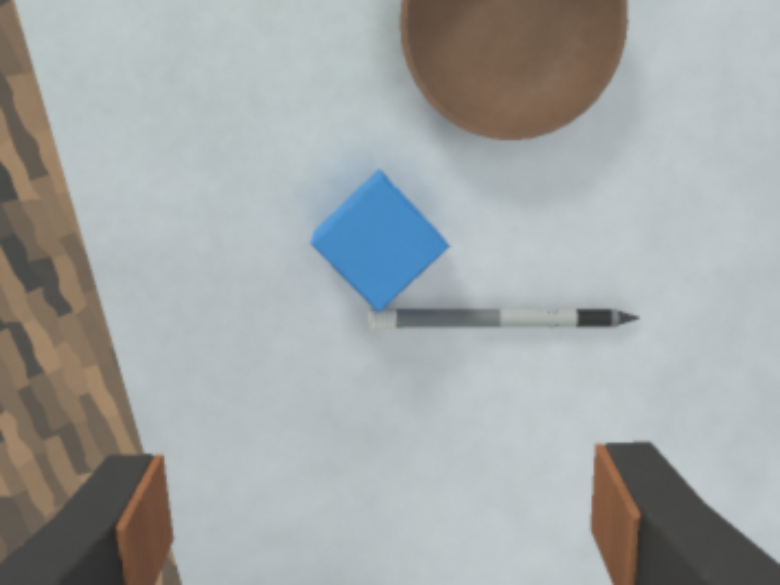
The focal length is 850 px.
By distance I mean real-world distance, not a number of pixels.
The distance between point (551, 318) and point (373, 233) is 10.8 cm.
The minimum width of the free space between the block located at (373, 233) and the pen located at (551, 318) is 0.7 cm.
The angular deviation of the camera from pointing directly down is 12 deg.
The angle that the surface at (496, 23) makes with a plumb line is 90 deg.
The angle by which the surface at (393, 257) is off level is 0 deg.
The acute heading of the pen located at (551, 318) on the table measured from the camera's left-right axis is 0 deg.
